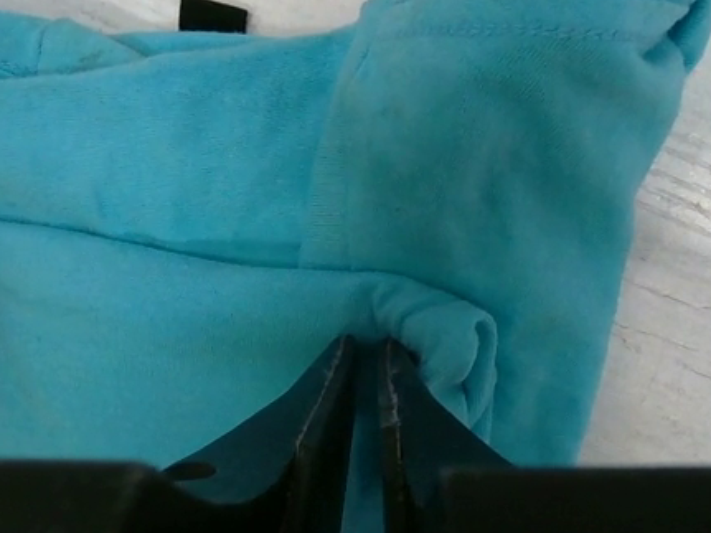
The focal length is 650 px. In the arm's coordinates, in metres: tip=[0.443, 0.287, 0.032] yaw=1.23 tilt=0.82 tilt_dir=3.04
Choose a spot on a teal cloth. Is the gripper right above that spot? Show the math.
Teal cloth: pixel (170, 212)
Going straight down, the gripper lands at: (365, 355)
Offset right in the picture ≈ -0.049 m
Offset up in the picture ≈ 0.033 m
Picture right, in the arm's axes = (cos(yaw), sin(yaw)) = (cos(1.23), sin(1.23)) = (0.334, 0.942)
Picture up, in the arm's axes = (-sin(yaw), cos(yaw)) = (-0.942, 0.334)
Move = offset right × picture right + offset up × picture up = -0.049 × (0.334, 0.942) + 0.033 × (-0.942, 0.334) = (-0.047, -0.035) m
New position = tip + move = (0.443, 0.287) + (-0.047, -0.035) = (0.396, 0.252) m
Length of the move = √((-0.047)² + (-0.035)²) = 0.059 m
Lined up (within 0.02 m)? 0.059 ≥ 0.02, so no
